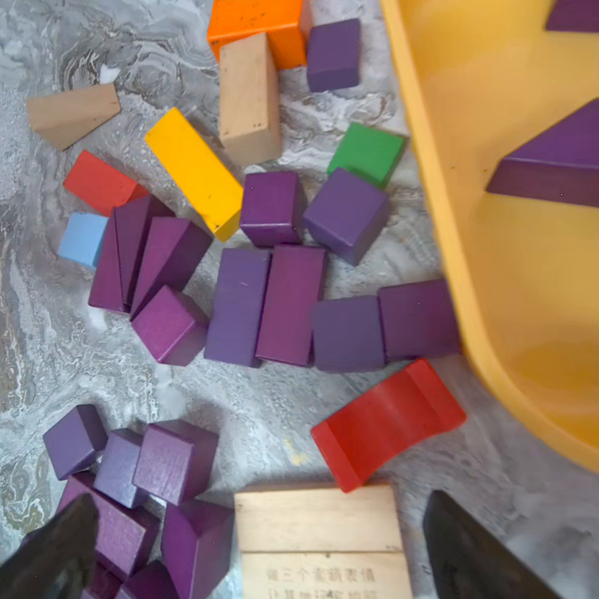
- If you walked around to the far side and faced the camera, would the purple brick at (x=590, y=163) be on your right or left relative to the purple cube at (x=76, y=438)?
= left
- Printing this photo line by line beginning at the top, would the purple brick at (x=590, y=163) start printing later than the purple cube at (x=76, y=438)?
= no
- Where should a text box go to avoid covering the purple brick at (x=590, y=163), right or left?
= left
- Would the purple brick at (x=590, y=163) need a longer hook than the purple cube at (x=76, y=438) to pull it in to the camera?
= no
